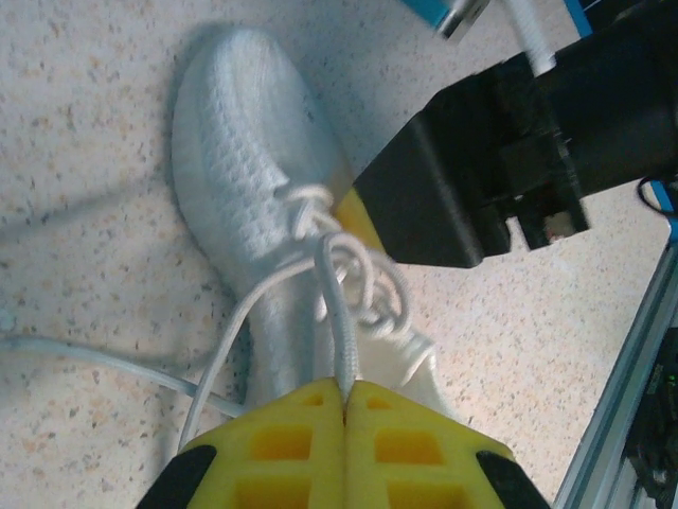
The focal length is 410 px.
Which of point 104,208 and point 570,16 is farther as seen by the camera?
point 570,16

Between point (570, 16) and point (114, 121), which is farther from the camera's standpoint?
point (570, 16)

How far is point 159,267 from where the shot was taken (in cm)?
17.6

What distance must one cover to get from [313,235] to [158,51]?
0.400ft

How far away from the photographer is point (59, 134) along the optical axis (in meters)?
0.166

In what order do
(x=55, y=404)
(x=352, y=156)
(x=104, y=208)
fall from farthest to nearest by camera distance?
(x=352, y=156), (x=104, y=208), (x=55, y=404)

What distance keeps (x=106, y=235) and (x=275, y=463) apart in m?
0.142

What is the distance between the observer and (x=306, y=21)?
257 millimetres

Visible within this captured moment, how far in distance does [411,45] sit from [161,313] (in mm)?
266

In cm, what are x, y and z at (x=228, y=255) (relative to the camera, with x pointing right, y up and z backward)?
(-4.7, 0.0, -17.4)

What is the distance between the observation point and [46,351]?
0.485 ft

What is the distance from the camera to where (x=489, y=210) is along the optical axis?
148 millimetres

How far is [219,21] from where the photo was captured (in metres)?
0.221

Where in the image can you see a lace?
(337, 330)

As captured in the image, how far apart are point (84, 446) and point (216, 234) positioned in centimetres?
9.2

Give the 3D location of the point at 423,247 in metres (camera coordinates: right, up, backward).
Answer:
(0.032, 0.002, -0.159)

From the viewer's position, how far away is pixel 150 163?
18.4 cm

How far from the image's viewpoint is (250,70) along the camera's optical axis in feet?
0.661
